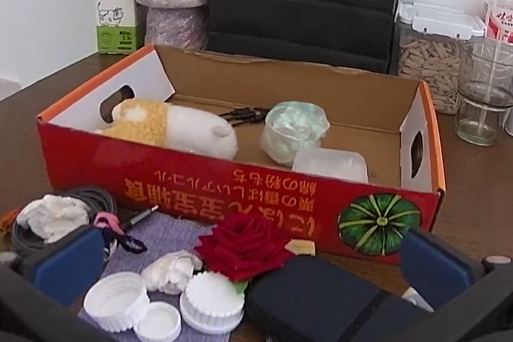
[request] If the image were flipped top-to-bottom, would the red flower located at (243,248) lie to the right or left of the toy?
A. right
B. left
[reply] A
[request] If the toy should be pushed away from the red flower located at (243,248), do the fingers go on its left or right side in the camera image?
A. right
B. left
[reply] A
[request] A graduated filter darkens the photo progressively toward its top edge. Which of the toy or the red flower located at (243,248) gets darkened more?
A. the red flower
B. the toy
[reply] B
[request] If someone accidentally deleted half the image and the white jar lid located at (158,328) vanished, which half went, right or left?
A. right
B. left
[reply] B
[request] Rotating the picture 90 degrees counterclockwise, which would sit farther right, the red flower located at (243,248) or the white jar lid?
A. the red flower
B. the white jar lid
[reply] B
[request] If this scene were split into depth-ordered layers for compositing, would the layer for the red flower located at (243,248) sit below the layer for the toy?
A. no
B. yes
[reply] A
